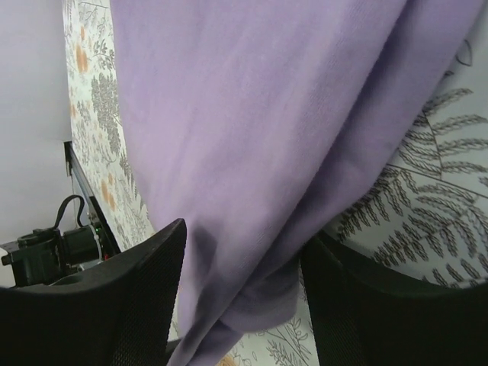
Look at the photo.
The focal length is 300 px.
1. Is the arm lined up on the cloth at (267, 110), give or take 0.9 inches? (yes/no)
no
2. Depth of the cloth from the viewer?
5 inches
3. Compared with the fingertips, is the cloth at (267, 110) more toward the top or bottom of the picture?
top
